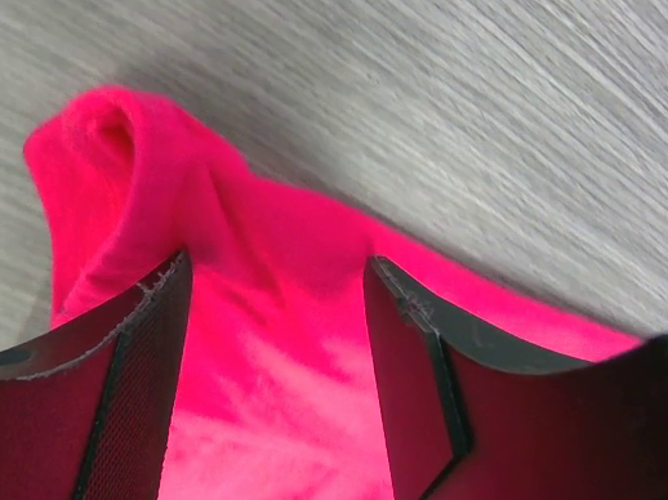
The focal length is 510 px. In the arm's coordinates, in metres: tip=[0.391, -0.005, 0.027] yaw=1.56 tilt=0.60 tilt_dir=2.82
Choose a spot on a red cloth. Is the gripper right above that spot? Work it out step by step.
Red cloth: pixel (275, 425)
Going straight down, the gripper lands at: (277, 256)
Error right in the picture ≈ 0.000 m
Error up in the picture ≈ -0.066 m
Picture right, in the arm's axes = (cos(yaw), sin(yaw)) = (cos(1.56), sin(1.56)) = (0.011, 1.000)
Picture up, in the arm's axes = (-sin(yaw), cos(yaw)) = (-1.000, 0.011)
Move = error right × picture right + error up × picture up = 0.000 × (0.011, 1.000) + (-0.066) × (-1.000, 0.011) = (0.066, -0.001) m
New position = tip + move = (0.391, -0.005) + (0.066, -0.001) = (0.457, -0.006) m
Distance to move = √(0.066² + (-0.001)²) = 0.066 m
Lined up (within 0.02 m)? 0.066 ≥ 0.02, so no
